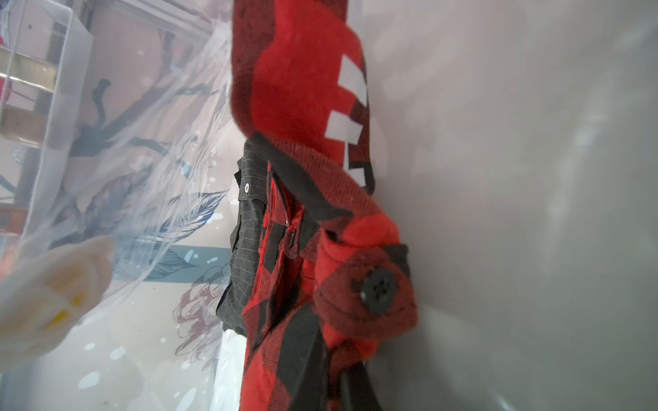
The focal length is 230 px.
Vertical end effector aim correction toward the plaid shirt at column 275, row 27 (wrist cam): up
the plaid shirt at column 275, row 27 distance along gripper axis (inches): 0.7
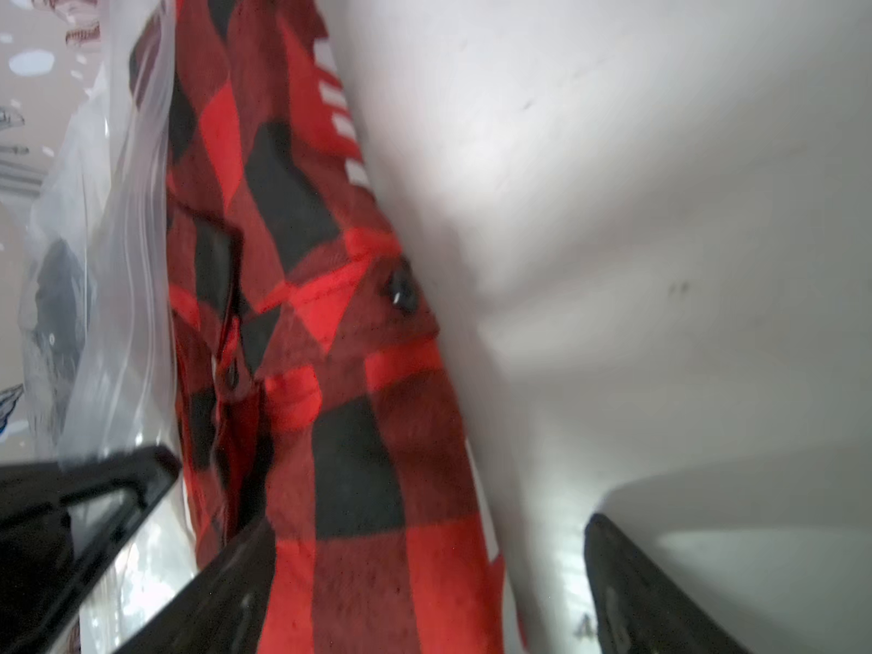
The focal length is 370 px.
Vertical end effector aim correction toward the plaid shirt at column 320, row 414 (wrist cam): up
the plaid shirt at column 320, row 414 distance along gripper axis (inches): 1.1
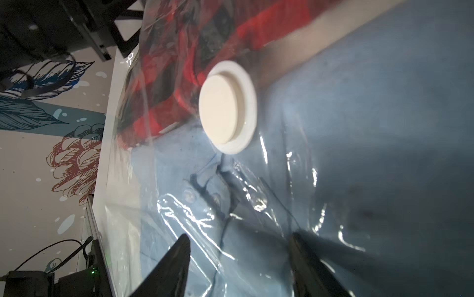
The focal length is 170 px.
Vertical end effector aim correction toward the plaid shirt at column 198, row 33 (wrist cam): up
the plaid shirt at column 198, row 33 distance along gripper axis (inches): 4.3
